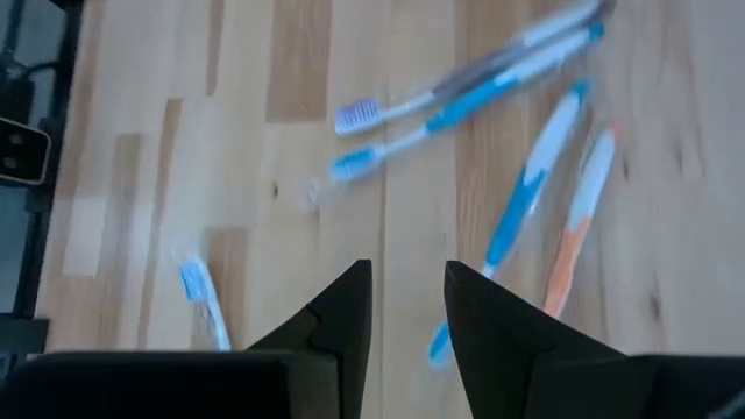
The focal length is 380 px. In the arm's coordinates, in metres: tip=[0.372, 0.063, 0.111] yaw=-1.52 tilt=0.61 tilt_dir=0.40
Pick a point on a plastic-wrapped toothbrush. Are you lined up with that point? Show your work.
Plastic-wrapped toothbrush: pixel (355, 164)
Spot straight below the gripper: (436, 282)
Gap right in the image ≈ -0.046 m
Gap up in the image ≈ 0.071 m
Image right, in the arm's axes = (cos(yaw), sin(yaw)) = (cos(-1.52), sin(-1.52)) = (0.051, -0.999)
Image up, in the arm's axes = (-sin(yaw), cos(yaw)) = (0.999, 0.051)
Move = gap right · image right + gap up · image up = -0.046 · (0.051, -0.999) + 0.071 · (0.999, 0.051) = (0.069, 0.050) m
New position = tip + move = (0.372, 0.063) + (0.069, 0.050) = (0.441, 0.113) m
Distance to move = √(0.069² + 0.050²) = 0.085 m
Lined up (within 0.02 m)? 0.085 ≥ 0.02, so no
